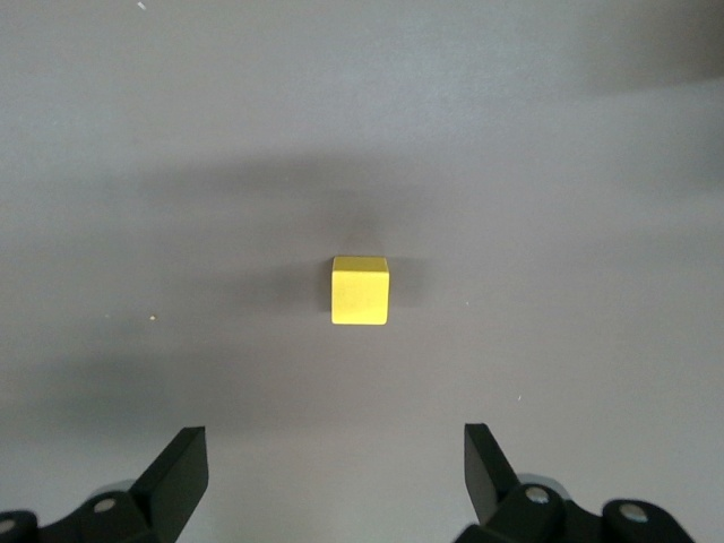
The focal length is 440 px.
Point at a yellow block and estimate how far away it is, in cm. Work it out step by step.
Pixel: (360, 277)
Endpoints: (360, 257), (360, 324)
Apparent size = 324 − 257 = 67 px
Real size ≈ 6.2 cm
Distance = focal length × real size ÷ apparent size = 440 × 6.2 ÷ 67 = 40.7 cm
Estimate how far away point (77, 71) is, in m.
0.366
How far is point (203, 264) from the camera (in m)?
0.421
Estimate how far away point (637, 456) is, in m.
0.499
